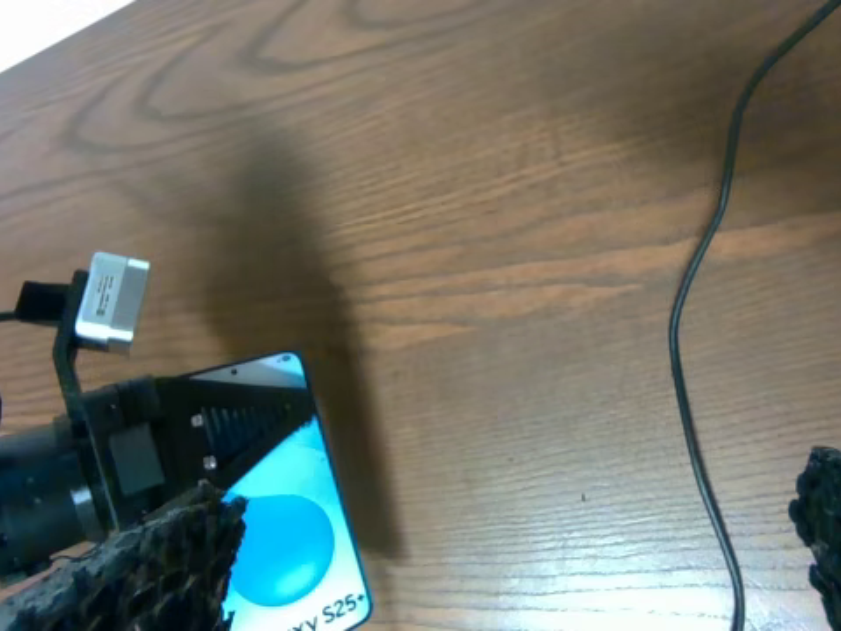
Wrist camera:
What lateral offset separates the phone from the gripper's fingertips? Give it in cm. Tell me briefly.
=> From here, 10.2 centimeters left.
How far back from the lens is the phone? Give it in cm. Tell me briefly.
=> Maybe 29.3 centimeters.
